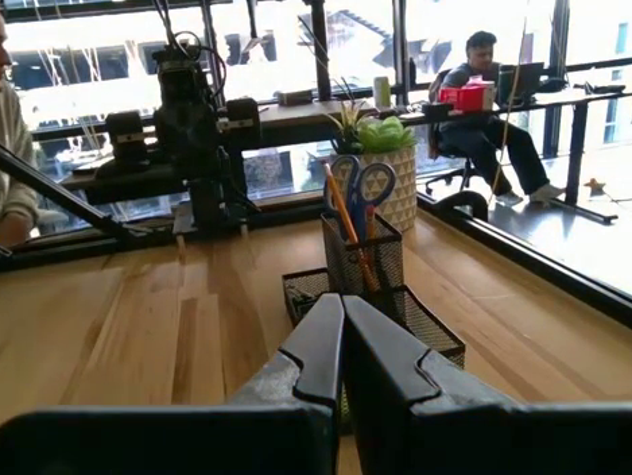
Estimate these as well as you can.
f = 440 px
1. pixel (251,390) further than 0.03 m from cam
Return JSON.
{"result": true}
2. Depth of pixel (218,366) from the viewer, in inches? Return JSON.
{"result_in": 15.6}
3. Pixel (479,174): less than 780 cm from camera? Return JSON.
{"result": true}
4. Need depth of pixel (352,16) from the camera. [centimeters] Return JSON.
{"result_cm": 337.0}
